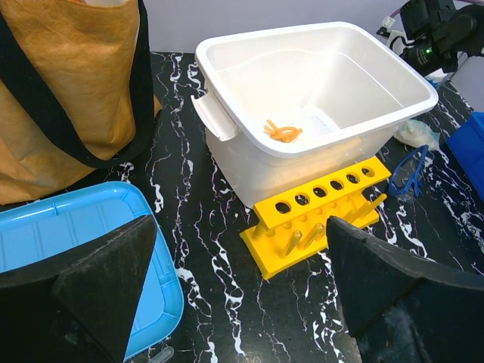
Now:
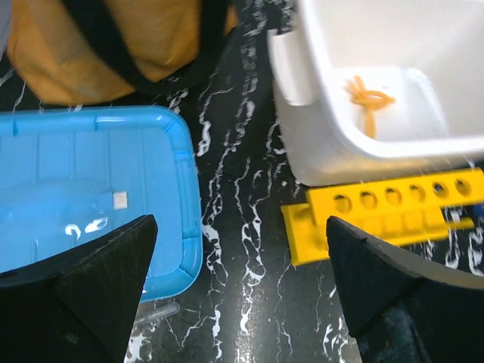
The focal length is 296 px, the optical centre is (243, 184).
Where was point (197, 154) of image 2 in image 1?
[155, 211]
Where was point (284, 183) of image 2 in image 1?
[236, 214]
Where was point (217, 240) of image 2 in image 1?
[192, 278]
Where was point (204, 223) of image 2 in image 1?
[176, 267]
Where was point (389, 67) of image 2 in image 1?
[289, 110]
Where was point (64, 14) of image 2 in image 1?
[24, 116]
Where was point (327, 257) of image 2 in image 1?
[292, 263]
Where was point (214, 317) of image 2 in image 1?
[209, 349]
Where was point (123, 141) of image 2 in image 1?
[85, 217]
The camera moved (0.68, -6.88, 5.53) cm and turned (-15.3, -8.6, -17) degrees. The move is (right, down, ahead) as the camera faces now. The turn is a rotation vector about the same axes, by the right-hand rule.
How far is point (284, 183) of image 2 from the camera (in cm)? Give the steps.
Match in image 1: (236, 214)
Lens distortion: small
Without the rotation = (236, 214) rotated by (15.3, 8.6, 17) degrees = (284, 139)
Disparity in y = 139 − 183 = -44 px
Pixels from centre = 139 − 184 = -45 px
Depth = (focal length × move down − pixels from centre × move ahead) / disparity = (296 × (-6.88) − (-45) × 5.53) / (-44) = (-2036.48 − (-248.85)) / (-44) = -1787.63 / (-44) = 40.6 cm
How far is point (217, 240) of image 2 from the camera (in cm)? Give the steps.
Match in image 1: (192, 278)
Lens distortion: small
Without the rotation = (192, 278) rotated by (15.3, 8.6, 17) degrees = (225, 185)
Disparity in y = 185 − 240 = -55 px
Pixels from centre = 185 − 184 = 1 px
Depth = (focal length × move down − pixels from centre × move ahead) / disparity = (296 × (-6.88) − 1 × 5.53) / (-55) = (-2036.48 − 5.53) / (-55) = -2042.01 / (-55) = 37.1 cm
